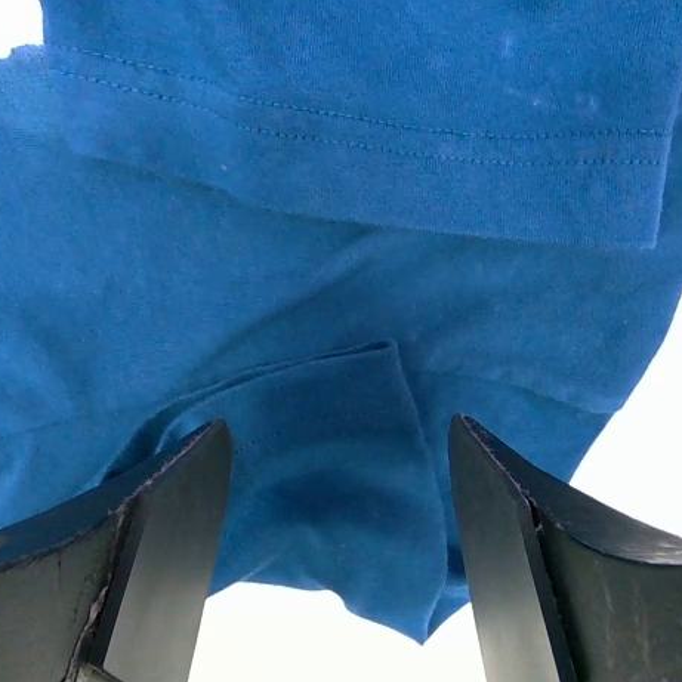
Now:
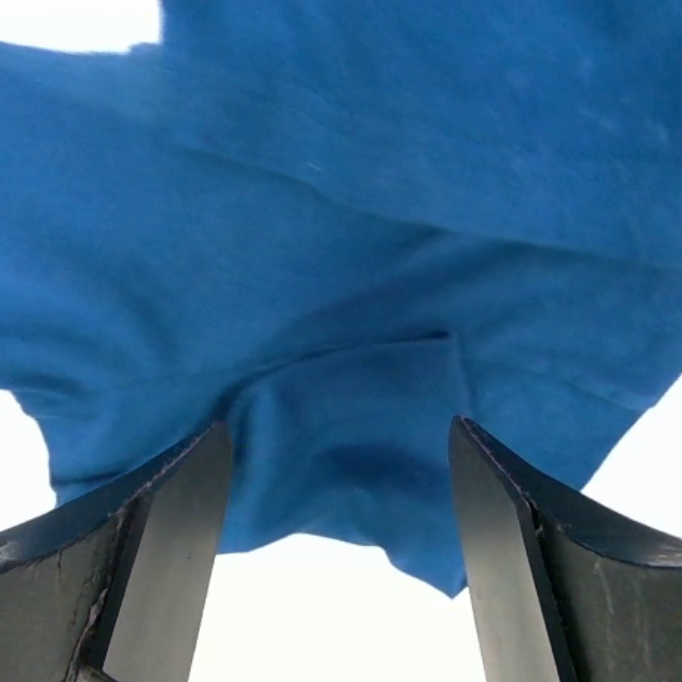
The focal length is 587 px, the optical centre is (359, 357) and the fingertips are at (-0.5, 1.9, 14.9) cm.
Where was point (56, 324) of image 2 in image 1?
out of view
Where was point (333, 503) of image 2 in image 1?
[278, 543]
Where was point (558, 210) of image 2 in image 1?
[492, 197]
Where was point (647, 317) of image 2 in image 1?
[602, 310]
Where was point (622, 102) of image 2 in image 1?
[548, 77]
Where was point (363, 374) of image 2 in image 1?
[302, 395]
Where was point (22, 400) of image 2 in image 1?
out of view
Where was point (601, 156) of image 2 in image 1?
[531, 135]
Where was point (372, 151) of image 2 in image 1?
[287, 147]
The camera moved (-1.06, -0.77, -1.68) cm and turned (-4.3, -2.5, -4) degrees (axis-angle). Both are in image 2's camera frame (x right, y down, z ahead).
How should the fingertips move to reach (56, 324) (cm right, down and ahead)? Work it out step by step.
In image 1: out of view, so can't triangulate
Depth ≈ 18.9 cm
Right of the camera = (x − centre x) × depth ÷ focal length = (56 − 359) × 18.9 ÷ 587 = -9.8 cm
Down from the camera = (y − centre y) × depth ÷ focal length = (324 − 357) × 18.9 ÷ 587 = -1.1 cm
From the fingertips = (right, down, depth) − fingertips = (-9.8, -1.1, 18.9) − (-0.5, 1.9, 14.9) = (-9.3, -3.0, 4.0) cm
Would closing now pinch that exact spot? no
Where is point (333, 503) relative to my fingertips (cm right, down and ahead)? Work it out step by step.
In image 1: (278, 543)
Lens distortion: small
Corrected for the turn = (278, 543) rotated by (4.3, 2.5, 4) degrees = (294, 490)
Disparity in x = 294 − 333 = -39 px
Pixels from centre = 294 − 359 = -65 px
Depth = (focal length × move right − pixels from centre × move ahead) ÷ disparity = (587 × (-1.06) − (-65) × (-1.68)) ÷ (-39) = (-622.22 − 109.2) ÷ (-39) = -731.42 ÷ (-39) = 18.8 cm
Right of the camera = (x − centre x) × depth ÷ focal length = (333 − 359) × 18.8 ÷ 587 = -0.8 cm
Down from the camera = (y − centre y) × depth ÷ focal length = (503 − 357) × 18.8 ÷ 587 = 4.7 cm
From the fingertips = (right, down, depth) − fingertips = (-0.8, 4.7, 18.8) − (-0.5, 1.9, 14.9) = (-0.3, 2.8, 3.9) cm
Would closing now pinch that exact spot? no
